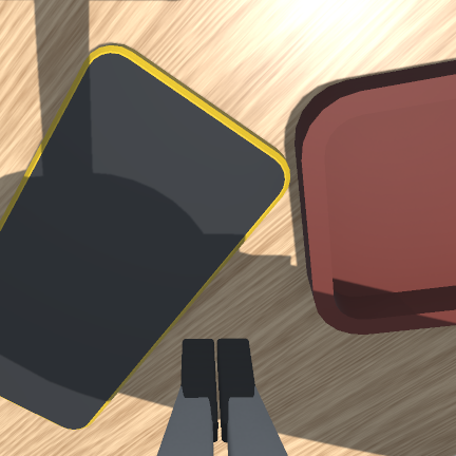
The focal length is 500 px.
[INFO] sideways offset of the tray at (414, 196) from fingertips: 7 cm right
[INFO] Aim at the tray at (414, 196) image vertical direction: up
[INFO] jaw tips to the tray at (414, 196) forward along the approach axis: 5 cm
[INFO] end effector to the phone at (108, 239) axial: 5 cm
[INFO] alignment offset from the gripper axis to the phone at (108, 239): 4 cm left / 1 cm up
